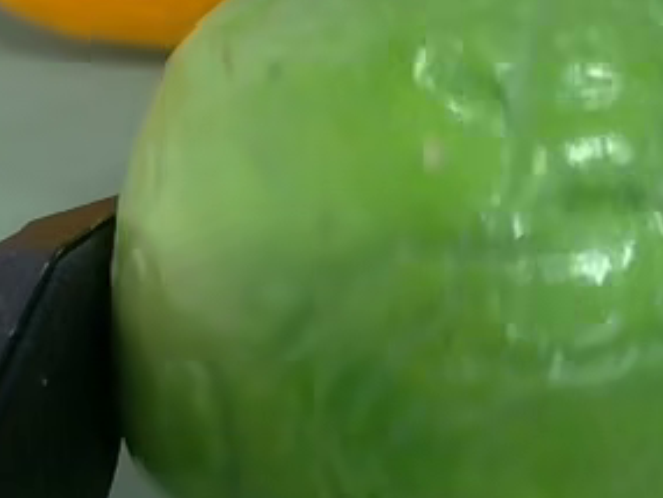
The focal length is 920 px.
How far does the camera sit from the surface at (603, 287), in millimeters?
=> It's about 64 mm away.
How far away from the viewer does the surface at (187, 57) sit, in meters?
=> The depth is 0.081 m.
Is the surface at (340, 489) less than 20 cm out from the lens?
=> yes
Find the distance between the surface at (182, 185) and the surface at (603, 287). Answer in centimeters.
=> approx 3.3 cm
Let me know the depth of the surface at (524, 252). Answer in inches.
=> Roughly 2.5 in from the viewpoint.
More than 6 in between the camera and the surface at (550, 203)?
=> no
